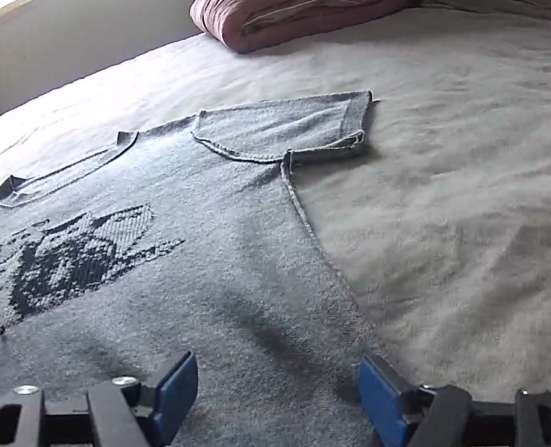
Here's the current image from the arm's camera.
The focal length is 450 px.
Is the grey sweater at column 128, row 288 less than 200 mm out from the lens? Answer yes or no.
no
depth of the surface at column 486, row 135
I need it in mm. A rough figure will do. Tell me briefly.
Approximately 326 mm.
How far is the bed at column 516, row 214 from the surface at column 179, row 303, in mm? A rough figure will do. Tell me briefly.
Around 193 mm.
